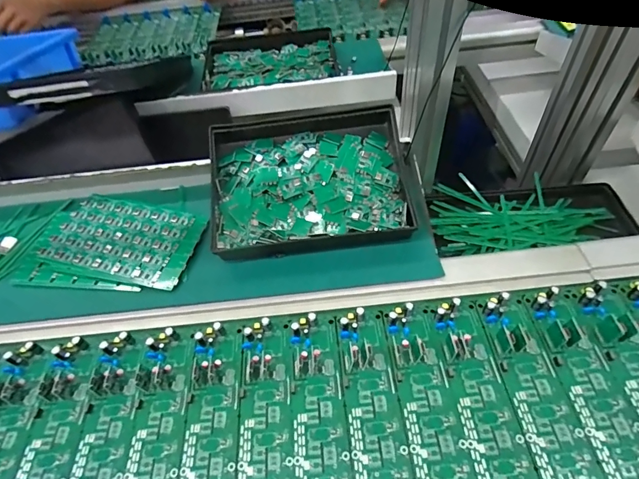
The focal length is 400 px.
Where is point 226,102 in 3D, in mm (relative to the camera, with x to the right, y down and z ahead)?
(-142, -210, 608)

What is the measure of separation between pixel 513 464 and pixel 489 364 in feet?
0.268

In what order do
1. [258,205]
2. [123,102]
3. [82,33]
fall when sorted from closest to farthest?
[258,205] < [123,102] < [82,33]

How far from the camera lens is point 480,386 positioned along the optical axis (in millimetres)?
355

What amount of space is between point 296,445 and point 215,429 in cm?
7.4

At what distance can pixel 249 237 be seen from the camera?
0.440m

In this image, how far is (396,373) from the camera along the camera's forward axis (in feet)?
1.207

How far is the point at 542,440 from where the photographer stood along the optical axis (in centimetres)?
32.4

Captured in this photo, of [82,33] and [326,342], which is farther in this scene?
[82,33]

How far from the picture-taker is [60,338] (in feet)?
1.346

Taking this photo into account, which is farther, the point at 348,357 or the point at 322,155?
the point at 322,155

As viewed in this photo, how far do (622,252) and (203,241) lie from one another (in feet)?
1.496

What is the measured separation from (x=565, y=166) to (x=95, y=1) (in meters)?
1.100

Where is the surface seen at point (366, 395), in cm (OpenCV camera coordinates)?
(4.2, 14.1, 35.9)

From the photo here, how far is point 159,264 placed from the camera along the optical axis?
0.447 m

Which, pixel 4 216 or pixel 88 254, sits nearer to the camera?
pixel 88 254

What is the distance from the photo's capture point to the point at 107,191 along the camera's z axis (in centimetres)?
52.7

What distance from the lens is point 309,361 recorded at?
1.243 ft

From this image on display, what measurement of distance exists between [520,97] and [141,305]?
0.759 m

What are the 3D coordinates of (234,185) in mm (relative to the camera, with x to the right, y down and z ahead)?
(-101, -64, 468)

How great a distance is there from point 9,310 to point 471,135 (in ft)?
3.613

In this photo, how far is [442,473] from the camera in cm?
31.5

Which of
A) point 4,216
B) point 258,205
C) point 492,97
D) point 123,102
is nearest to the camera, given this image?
point 258,205
